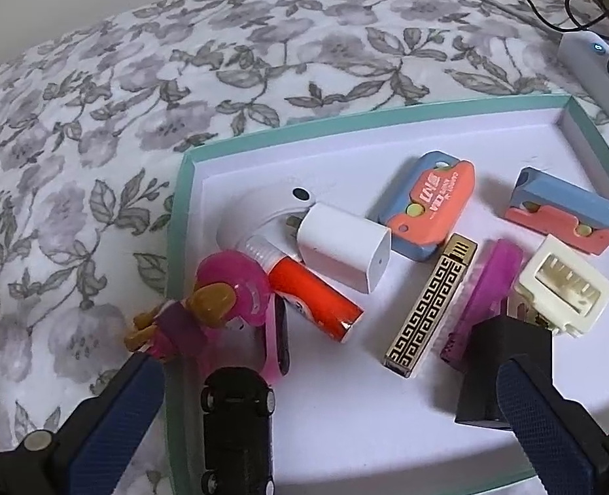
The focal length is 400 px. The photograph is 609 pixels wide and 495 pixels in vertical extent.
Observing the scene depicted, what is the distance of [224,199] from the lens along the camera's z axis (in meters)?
0.28

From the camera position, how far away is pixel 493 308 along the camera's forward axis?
200mm

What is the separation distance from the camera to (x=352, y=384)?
205mm

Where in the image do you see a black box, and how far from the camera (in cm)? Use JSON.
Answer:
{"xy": [507, 338], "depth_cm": 16.5}

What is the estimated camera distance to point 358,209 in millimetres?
257

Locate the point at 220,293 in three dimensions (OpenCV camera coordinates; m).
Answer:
(-0.038, 0.021, 0.182)

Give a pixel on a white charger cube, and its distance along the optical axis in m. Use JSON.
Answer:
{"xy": [344, 253], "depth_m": 0.198}

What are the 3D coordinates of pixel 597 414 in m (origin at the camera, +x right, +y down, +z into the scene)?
(0.162, 0.095, 0.166)

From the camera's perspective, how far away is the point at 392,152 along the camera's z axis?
27.5 centimetres

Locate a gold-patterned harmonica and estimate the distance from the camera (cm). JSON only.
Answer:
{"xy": [429, 307], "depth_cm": 19.6}

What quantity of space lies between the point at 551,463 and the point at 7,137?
585mm

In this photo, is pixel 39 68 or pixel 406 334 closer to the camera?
pixel 406 334

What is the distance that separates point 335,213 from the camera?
20.8 centimetres

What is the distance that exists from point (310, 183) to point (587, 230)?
0.18 metres

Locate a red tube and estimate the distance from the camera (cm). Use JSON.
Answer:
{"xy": [313, 296], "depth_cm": 20.5}

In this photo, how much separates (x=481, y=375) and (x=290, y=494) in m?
0.12

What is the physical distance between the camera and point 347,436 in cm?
19.2

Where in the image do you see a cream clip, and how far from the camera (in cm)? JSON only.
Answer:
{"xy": [566, 293], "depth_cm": 18.2}

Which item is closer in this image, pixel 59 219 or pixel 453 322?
pixel 453 322

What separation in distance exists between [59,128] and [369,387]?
1.346ft

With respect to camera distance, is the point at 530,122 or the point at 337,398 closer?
the point at 337,398

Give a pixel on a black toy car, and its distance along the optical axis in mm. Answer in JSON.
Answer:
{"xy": [236, 438], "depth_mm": 170}

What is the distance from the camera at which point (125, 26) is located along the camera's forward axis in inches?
18.60
